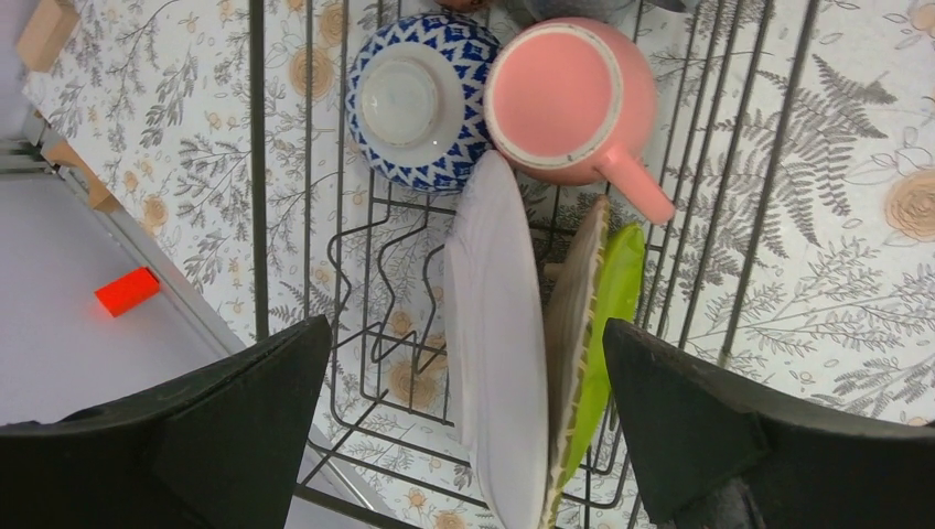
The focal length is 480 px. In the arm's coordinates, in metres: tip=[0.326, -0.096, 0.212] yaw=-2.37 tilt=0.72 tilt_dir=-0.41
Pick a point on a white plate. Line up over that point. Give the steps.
White plate: at (495, 336)
Where the gripper would land: (495, 297)
Offset right in the picture ≈ 0.002 m
Offset up in the picture ≈ -0.014 m
Picture right, in the arm's axes = (cos(yaw), sin(yaw)) = (cos(-2.37), sin(-2.37)) = (-0.717, -0.697)
Picture up, in the arm's axes = (-sin(yaw), cos(yaw)) = (0.697, -0.717)
Move = offset right × picture right + offset up × picture up = 0.002 × (-0.717, -0.697) + (-0.014) × (0.697, -0.717) = (-0.011, 0.009) m
New position = tip + move = (0.326, -0.096) + (-0.011, 0.009) = (0.315, -0.087) m
Length of the move = √((-0.011)² + 0.009²) = 0.014 m
Lined up before moving (within 0.02 m)? 0.014 < 0.02, so yes
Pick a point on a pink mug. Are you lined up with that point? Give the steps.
Pink mug: at (569, 93)
Where the gripper would land: (495, 297)
Offset right in the picture ≈ 0.021 m
Offset up in the picture ≈ 0.079 m
Picture right, in the arm's axes = (cos(yaw), sin(yaw)) = (cos(-2.37), sin(-2.37)) = (-0.717, -0.697)
Picture up, in the arm's axes = (-sin(yaw), cos(yaw)) = (0.697, -0.717)
Move = offset right × picture right + offset up × picture up = 0.021 × (-0.717, -0.697) + 0.079 × (0.697, -0.717) = (0.040, -0.071) m
New position = tip + move = (0.326, -0.096) + (0.040, -0.071) = (0.366, -0.167) m
Length of the move = √(0.040² + (-0.071)²) = 0.081 m
Lined up (within 0.02 m)? 0.081 ≥ 0.02, so no
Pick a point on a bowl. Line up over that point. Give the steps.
Bowl: at (417, 77)
Where the gripper would land: (495, 297)
Offset right in the picture ≈ -0.067 m
Offset up in the picture ≈ 0.097 m
Picture right, in the arm's axes = (cos(yaw), sin(yaw)) = (cos(-2.37), sin(-2.37)) = (-0.717, -0.697)
Picture up, in the arm's axes = (-sin(yaw), cos(yaw)) = (0.697, -0.717)
Move = offset right × picture right + offset up × picture up = -0.067 × (-0.717, -0.697) + 0.097 × (0.697, -0.717) = (0.116, -0.023) m
New position = tip + move = (0.326, -0.096) + (0.116, -0.023) = (0.442, -0.119) m
Length of the move = √(0.116² + (-0.023)²) = 0.118 m
Lined up before moving (within 0.02 m)? 0.118 ≥ 0.02, so no
